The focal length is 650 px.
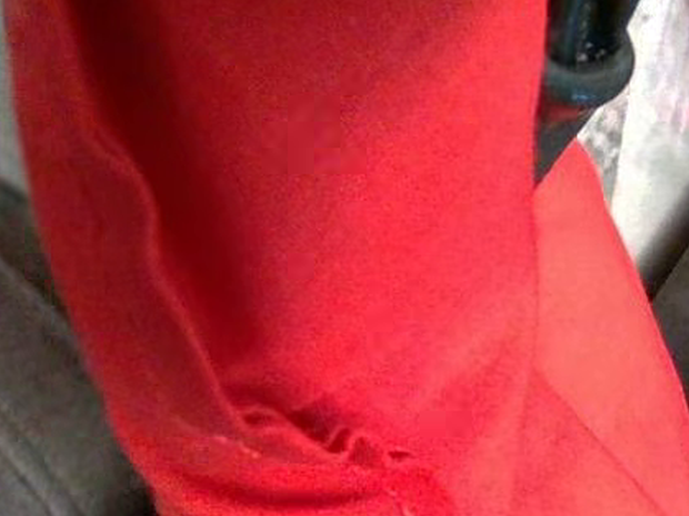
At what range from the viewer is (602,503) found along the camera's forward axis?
101 millimetres

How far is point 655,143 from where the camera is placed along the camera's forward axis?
3.388 feet

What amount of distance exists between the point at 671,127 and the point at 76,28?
45.63 inches

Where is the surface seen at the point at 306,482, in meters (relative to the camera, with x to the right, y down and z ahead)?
(-0.004, 0.021, 0.061)

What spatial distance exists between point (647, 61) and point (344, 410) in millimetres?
1065

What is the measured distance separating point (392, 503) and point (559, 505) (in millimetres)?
48

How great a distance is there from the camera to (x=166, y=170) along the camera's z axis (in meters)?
0.067

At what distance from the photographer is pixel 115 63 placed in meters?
0.063

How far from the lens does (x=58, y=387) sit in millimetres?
162

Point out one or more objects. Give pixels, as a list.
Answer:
- red pillow (332, 288)

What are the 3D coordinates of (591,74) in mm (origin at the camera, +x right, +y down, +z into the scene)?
(24, -18, 64)

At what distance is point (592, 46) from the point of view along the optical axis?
0.063 m

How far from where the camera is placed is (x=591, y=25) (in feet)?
0.204

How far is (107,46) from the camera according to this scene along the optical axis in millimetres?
62
